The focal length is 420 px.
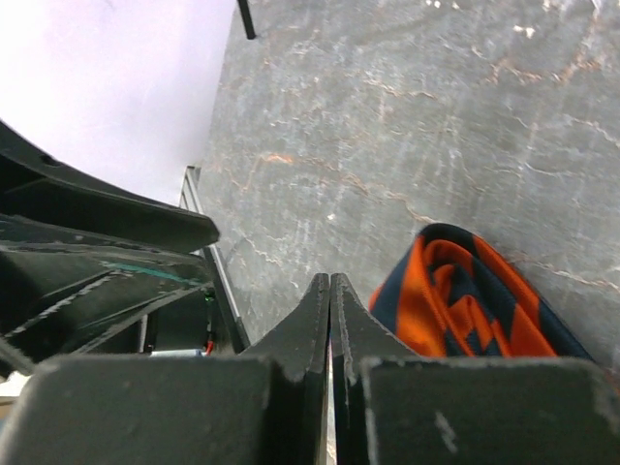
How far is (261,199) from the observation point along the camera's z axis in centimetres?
38.1

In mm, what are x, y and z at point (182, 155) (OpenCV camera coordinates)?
(-196, -119, 662)

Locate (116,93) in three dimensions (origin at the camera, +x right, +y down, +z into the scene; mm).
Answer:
(-263, -190, 586)

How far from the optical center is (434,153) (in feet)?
0.62

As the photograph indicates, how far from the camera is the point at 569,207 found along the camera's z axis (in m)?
0.13

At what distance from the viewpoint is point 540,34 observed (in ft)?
0.47

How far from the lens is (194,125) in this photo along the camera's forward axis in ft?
2.11

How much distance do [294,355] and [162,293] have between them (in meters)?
0.12

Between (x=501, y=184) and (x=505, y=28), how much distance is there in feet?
0.20

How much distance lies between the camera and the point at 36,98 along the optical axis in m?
0.56

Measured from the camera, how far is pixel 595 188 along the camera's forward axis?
0.407 ft

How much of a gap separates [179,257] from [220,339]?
0.26 m

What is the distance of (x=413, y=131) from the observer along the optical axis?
0.20 meters

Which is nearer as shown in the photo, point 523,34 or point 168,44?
point 523,34

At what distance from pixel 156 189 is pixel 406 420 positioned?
2.289 ft

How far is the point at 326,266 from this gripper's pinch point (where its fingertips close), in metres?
0.12

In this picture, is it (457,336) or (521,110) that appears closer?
(457,336)

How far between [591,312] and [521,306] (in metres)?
0.02

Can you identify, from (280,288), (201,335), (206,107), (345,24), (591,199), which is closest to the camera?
(591,199)

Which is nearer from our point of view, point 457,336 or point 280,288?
point 457,336

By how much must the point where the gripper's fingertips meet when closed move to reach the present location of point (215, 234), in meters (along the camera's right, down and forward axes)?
(-0.055, -0.016, 0.067)

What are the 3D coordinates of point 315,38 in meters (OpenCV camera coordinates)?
(0.004, -0.143, 0.309)

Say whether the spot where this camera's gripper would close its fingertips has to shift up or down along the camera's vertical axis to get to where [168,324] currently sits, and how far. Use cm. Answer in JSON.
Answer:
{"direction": "down", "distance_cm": 7.3}

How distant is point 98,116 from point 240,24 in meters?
0.25

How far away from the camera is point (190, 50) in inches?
23.17

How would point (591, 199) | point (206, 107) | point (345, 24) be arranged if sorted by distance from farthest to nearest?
point (206, 107)
point (345, 24)
point (591, 199)

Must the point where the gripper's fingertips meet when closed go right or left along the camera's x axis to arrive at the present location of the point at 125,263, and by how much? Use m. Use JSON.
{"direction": "left", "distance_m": 0.082}
